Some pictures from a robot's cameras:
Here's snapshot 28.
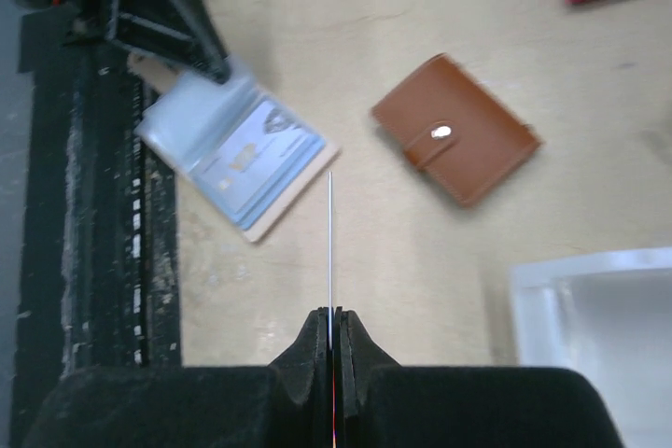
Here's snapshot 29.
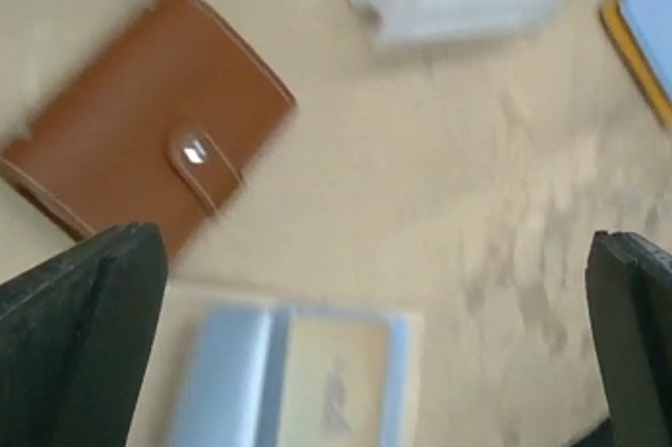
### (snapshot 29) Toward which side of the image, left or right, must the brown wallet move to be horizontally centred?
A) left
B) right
B)

